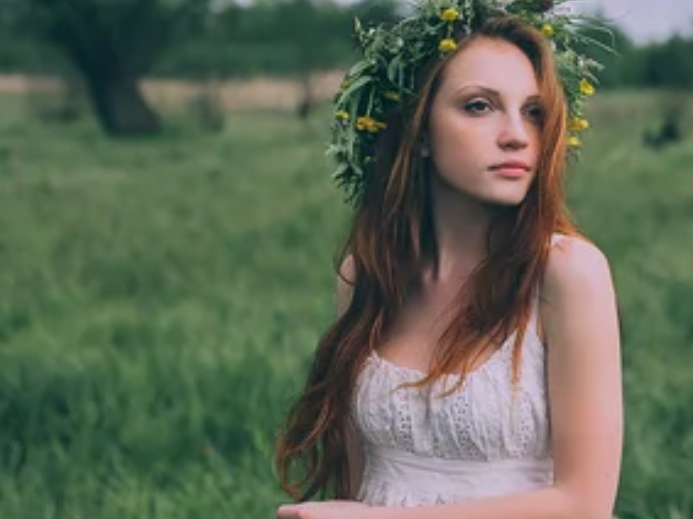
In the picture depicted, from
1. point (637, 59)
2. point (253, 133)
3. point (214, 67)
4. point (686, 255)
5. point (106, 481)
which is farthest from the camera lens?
point (637, 59)

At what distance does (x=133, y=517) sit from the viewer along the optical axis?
370 centimetres

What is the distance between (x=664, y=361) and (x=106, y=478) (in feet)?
9.27

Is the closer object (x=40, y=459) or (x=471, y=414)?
(x=471, y=414)

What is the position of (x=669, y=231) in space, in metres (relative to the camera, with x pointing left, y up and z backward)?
(-2.64, 0.23, -9.66)

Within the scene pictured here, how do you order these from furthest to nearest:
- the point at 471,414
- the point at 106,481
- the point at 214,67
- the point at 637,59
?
1. the point at 637,59
2. the point at 214,67
3. the point at 106,481
4. the point at 471,414

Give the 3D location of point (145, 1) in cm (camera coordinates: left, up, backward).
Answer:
(362, 470, -2233)

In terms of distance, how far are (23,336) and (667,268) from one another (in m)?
4.17

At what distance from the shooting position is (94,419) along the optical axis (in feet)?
15.9

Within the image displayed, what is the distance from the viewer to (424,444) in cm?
176

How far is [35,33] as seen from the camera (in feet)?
72.9

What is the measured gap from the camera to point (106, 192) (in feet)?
39.8

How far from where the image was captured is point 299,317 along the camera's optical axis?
6.67 m

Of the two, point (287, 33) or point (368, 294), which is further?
point (287, 33)

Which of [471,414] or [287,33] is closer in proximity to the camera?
[471,414]

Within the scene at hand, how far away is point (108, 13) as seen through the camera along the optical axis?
22382mm

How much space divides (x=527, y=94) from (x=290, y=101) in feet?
74.6

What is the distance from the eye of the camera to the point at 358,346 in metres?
1.84

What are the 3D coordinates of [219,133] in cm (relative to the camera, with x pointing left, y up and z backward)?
(214, 214, -2073)

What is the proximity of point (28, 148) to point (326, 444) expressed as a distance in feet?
49.7

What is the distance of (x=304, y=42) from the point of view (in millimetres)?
26166

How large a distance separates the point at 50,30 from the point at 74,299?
15660 millimetres

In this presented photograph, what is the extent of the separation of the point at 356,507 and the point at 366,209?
475 millimetres
